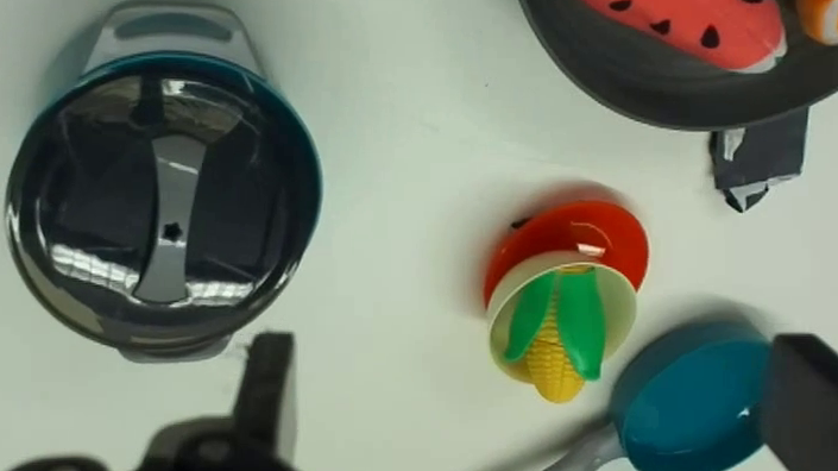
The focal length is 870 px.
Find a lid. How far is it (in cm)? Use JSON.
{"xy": [167, 181], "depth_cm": 31.8}
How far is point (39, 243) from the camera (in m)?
0.322
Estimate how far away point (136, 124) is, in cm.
31.0
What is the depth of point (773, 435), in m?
0.156
